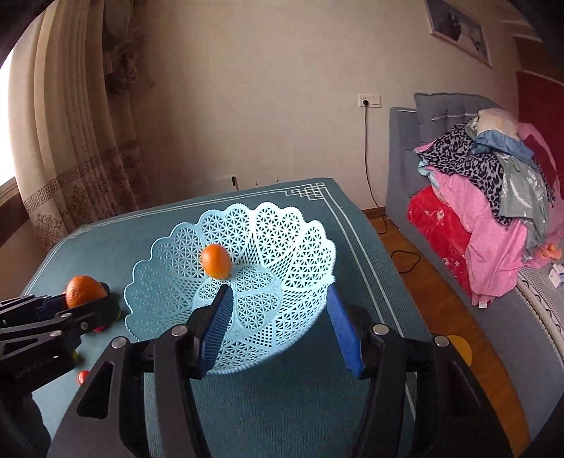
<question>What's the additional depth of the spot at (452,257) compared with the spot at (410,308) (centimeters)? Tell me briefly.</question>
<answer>The spot at (452,257) is farther by 69.2 centimetres.</answer>
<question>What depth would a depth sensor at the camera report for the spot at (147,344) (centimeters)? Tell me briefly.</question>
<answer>It's about 7.0 centimetres away.</answer>
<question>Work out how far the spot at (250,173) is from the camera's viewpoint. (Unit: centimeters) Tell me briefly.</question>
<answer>Estimated at 137.5 centimetres.</answer>
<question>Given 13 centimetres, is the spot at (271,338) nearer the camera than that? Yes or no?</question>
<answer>No</answer>
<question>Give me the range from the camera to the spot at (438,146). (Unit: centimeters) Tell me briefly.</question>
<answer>The depth is 102.2 centimetres.</answer>
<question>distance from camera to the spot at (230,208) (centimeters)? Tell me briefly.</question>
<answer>The spot at (230,208) sits about 28.1 centimetres away.</answer>
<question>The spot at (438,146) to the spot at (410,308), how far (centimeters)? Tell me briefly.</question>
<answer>The distance is about 135.7 centimetres.</answer>
